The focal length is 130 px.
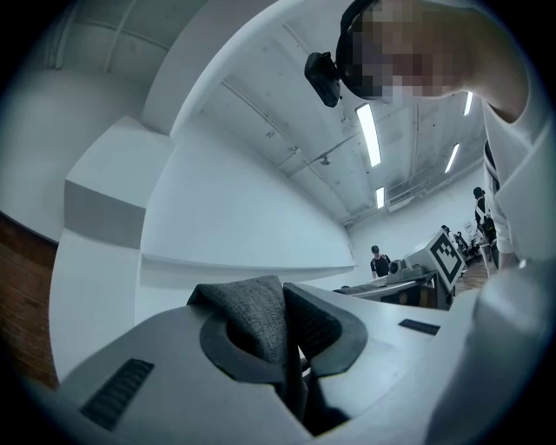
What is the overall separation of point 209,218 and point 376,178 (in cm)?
402.3

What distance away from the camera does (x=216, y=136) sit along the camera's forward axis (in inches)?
50.76

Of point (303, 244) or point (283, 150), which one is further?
point (283, 150)

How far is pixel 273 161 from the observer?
2123 millimetres

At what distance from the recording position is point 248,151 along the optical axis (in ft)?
5.520

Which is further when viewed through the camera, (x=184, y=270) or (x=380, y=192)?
(x=380, y=192)

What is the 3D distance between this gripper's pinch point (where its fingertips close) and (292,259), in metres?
1.337

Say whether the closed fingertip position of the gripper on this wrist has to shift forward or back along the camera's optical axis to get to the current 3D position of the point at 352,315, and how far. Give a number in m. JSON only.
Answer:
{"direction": "back", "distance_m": 0.055}

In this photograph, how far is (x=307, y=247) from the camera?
1.779m

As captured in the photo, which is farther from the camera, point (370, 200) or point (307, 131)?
point (370, 200)

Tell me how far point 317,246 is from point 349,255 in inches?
94.13

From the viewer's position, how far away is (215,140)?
4.114ft

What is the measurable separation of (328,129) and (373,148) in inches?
31.12

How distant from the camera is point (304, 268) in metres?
1.535

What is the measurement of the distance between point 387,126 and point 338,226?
3066 millimetres

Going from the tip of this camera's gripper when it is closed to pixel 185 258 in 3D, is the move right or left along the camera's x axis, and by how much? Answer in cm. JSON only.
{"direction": "left", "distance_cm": 51.7}

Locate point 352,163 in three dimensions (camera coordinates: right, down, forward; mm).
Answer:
(1616, -1244, 2520)

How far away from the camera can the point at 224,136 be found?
4.628 feet

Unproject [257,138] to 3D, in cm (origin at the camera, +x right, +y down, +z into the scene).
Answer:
(-30.0, -120.5, 173.4)

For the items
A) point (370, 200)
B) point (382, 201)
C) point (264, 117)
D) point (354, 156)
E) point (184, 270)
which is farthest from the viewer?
point (370, 200)

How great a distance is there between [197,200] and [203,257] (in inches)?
15.91

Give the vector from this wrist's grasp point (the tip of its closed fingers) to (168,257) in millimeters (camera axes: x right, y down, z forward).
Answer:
(-583, 140, 447)

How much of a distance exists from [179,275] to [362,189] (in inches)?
169.24

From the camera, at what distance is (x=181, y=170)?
2.641 feet

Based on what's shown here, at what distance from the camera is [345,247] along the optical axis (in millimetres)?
3675

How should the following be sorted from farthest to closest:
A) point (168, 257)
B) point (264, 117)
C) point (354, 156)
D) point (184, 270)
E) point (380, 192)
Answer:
1. point (380, 192)
2. point (354, 156)
3. point (264, 117)
4. point (184, 270)
5. point (168, 257)

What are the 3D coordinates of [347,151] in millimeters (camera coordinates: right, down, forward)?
(1373, -1362, 2240)
